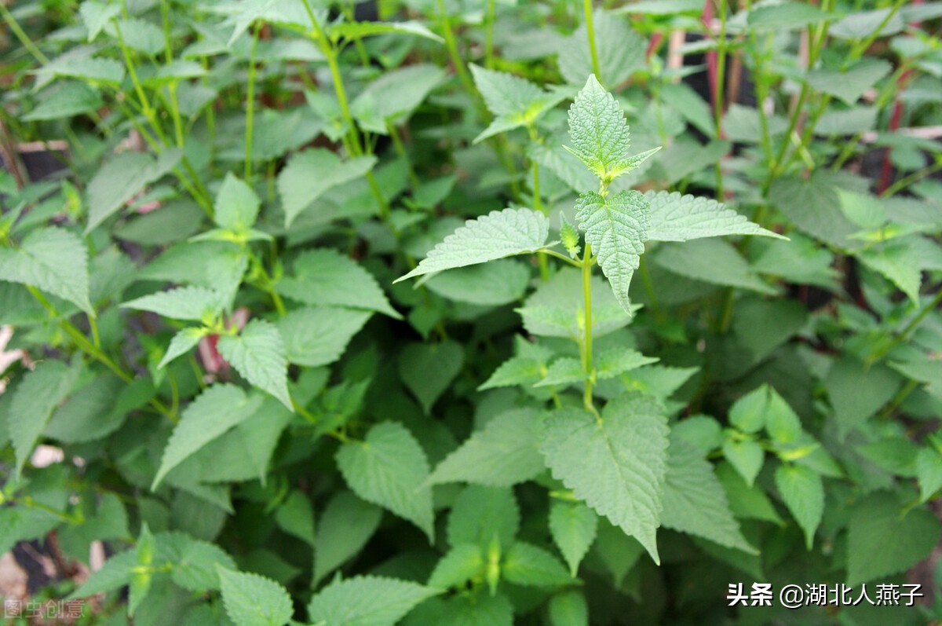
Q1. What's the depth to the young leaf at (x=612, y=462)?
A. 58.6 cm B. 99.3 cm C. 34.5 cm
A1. C

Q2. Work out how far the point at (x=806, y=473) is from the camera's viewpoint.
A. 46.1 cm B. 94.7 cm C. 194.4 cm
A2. A

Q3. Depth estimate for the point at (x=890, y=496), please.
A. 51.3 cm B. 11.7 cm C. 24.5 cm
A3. A

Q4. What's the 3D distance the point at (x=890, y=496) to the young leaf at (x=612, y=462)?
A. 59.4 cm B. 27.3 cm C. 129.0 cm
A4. B

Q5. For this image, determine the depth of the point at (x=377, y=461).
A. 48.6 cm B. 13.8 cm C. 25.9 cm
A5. A

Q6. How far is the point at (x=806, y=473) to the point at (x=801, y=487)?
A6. 1.2 cm

